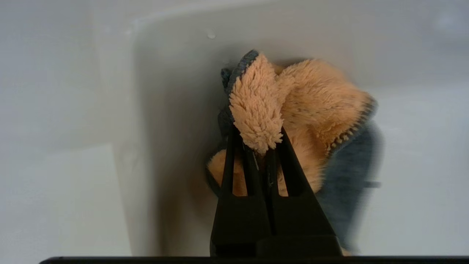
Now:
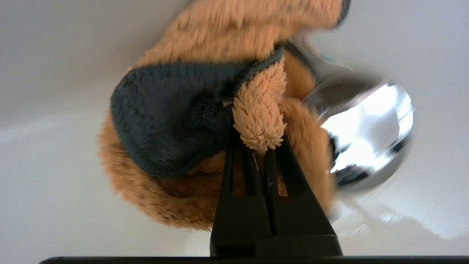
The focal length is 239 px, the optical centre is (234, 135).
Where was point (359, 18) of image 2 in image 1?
out of view
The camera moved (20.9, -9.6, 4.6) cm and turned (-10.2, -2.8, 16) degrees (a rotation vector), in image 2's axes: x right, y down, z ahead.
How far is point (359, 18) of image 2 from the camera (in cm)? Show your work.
Match in image 1: out of view, so can't triangulate
Depth ≈ 13.5 cm
